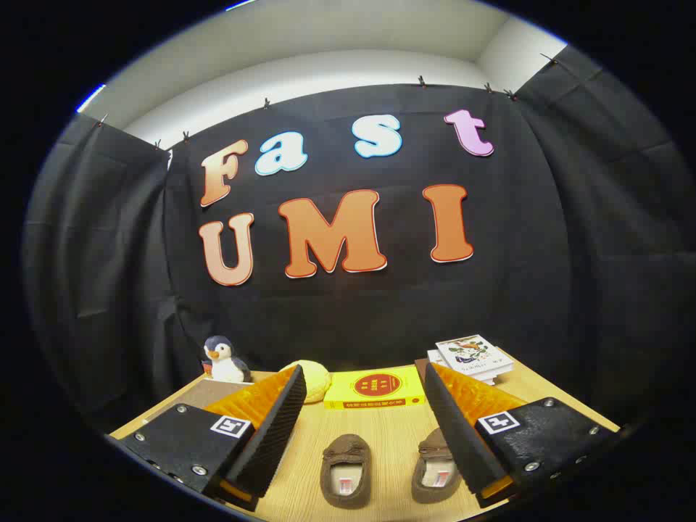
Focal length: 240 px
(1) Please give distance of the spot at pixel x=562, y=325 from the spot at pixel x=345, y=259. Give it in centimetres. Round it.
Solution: 97 cm
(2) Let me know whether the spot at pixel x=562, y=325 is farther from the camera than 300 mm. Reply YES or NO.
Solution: YES
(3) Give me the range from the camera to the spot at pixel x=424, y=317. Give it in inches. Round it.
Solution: 30 in
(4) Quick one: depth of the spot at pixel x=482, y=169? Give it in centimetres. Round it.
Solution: 75 cm
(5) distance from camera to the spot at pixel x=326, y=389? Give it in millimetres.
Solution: 549 mm
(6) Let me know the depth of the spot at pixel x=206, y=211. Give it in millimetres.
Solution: 941 mm
